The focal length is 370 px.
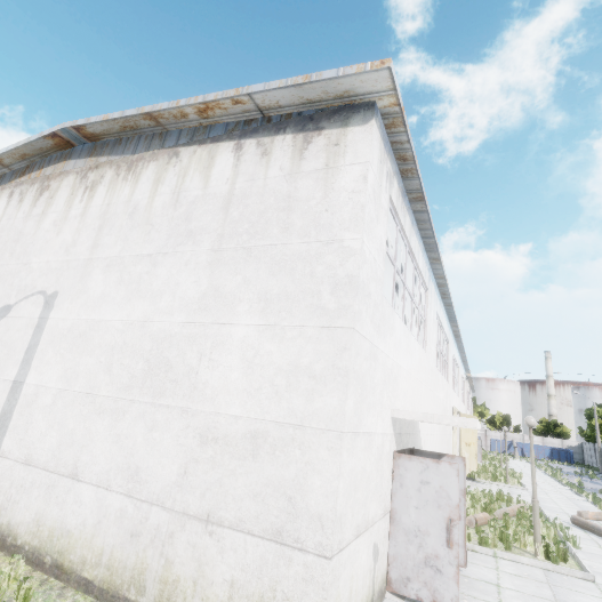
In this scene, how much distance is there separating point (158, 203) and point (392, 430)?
6583 mm

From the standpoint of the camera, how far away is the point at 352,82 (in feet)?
19.3

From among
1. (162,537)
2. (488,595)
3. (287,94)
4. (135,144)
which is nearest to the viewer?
(162,537)

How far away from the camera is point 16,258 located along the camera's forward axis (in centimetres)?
951

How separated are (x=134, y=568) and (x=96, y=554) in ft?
2.51

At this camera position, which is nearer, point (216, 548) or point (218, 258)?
point (216, 548)

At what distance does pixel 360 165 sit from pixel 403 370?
4559mm

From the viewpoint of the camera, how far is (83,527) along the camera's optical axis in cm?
592

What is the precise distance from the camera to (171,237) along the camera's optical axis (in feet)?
23.7

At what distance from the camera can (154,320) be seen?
21.9 ft

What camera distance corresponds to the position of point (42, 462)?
6.76m

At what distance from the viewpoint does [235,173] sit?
702 centimetres

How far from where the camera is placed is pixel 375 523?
5.92 m

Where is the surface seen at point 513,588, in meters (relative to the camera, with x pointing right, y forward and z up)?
(4.27, 7.44, -5.73)

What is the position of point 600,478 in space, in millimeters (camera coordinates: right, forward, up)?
(31680, 38119, -18558)

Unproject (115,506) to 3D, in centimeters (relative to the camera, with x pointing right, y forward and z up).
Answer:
(-274, 578, -304)

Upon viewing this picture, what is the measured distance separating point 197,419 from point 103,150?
25.3ft

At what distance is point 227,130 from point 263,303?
4.13 meters

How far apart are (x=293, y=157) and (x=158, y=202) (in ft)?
10.4

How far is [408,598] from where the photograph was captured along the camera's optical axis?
6.54 meters

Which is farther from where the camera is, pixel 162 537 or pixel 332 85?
pixel 332 85

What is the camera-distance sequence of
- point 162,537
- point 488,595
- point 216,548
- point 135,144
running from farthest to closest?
point 135,144 > point 488,595 > point 162,537 > point 216,548

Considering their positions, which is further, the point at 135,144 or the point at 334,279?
the point at 135,144
